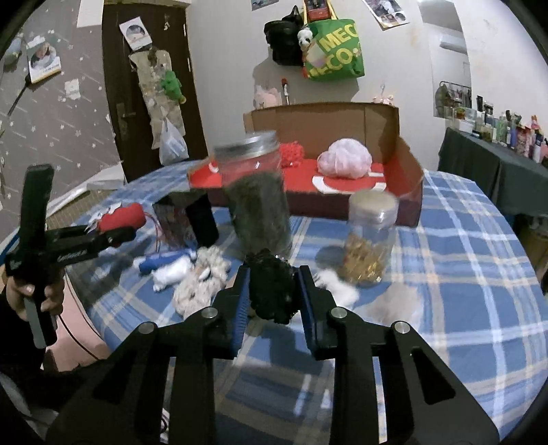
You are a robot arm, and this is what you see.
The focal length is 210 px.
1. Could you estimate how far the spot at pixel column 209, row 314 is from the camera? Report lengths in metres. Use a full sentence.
The estimated depth of the spot at pixel column 209, row 314 from the camera is 0.08 m.
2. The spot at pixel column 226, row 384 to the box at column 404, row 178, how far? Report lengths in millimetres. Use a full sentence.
The 3D distance between the spot at pixel column 226, row 384 and the box at column 404, row 178 comes to 351 mm.
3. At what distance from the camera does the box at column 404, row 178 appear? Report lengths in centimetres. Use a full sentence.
The box at column 404, row 178 lies at roughly 29 cm from the camera.
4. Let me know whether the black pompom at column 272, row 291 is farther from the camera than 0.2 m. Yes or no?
no
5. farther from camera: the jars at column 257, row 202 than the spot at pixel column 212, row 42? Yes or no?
no
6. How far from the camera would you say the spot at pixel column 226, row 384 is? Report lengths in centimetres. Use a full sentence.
The depth of the spot at pixel column 226, row 384 is 11 cm.
